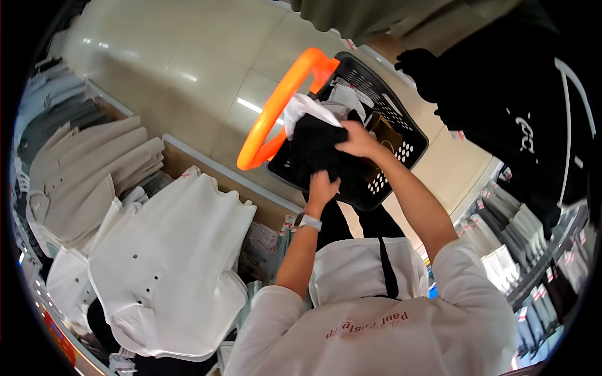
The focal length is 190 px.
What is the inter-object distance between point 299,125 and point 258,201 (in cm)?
84.3

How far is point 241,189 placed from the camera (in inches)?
46.71

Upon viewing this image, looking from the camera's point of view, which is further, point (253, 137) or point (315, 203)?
point (315, 203)

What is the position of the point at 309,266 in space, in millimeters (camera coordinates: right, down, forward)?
(5, 197, 429)

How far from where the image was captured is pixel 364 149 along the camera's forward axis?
0.414m

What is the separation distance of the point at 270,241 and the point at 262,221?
1.040 feet

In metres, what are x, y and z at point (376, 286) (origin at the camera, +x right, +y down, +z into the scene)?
(0.164, 0.244, 0.388)

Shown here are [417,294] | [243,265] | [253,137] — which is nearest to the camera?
[253,137]

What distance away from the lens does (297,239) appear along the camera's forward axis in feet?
1.428

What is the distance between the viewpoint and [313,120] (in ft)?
1.338

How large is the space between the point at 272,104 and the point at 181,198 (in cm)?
57.8

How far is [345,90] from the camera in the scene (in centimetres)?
55.7

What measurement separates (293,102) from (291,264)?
0.367 m

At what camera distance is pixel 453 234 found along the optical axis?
0.941ft

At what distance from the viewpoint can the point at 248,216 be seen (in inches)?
29.31

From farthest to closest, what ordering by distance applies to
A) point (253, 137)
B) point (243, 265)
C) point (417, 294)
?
point (243, 265) → point (417, 294) → point (253, 137)

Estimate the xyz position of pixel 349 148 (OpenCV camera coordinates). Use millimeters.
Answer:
(96, -78, 426)

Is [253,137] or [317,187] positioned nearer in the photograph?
[253,137]

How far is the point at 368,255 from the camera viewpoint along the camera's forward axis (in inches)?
19.06

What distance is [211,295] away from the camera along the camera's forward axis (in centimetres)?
41.1

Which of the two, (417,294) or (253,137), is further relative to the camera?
(417,294)

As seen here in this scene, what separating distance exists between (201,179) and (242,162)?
0.566 m

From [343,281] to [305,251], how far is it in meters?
0.142
